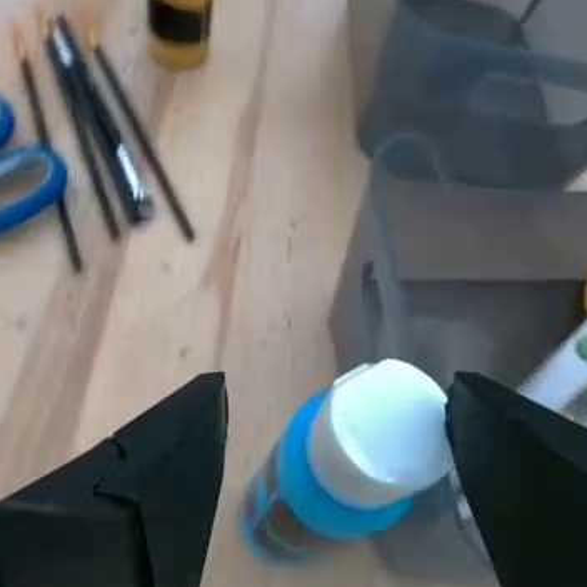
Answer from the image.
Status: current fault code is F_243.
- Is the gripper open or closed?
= It is open.
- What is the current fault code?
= The current fault code is F_243.
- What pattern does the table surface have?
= The table has a light wood grain with darker streaks.
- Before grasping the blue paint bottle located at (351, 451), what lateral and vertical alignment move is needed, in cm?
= right by 0.2, down by 0.6
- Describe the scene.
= A dark gripper is positioned around a bottle with a white cap and blue upper part on a wooden table. Thin brushes and blue-handled scissors lie at the upper left, near a small container with yellow and black on it. Translucent grey bins are on the right, with a white tube-like item in one of them.
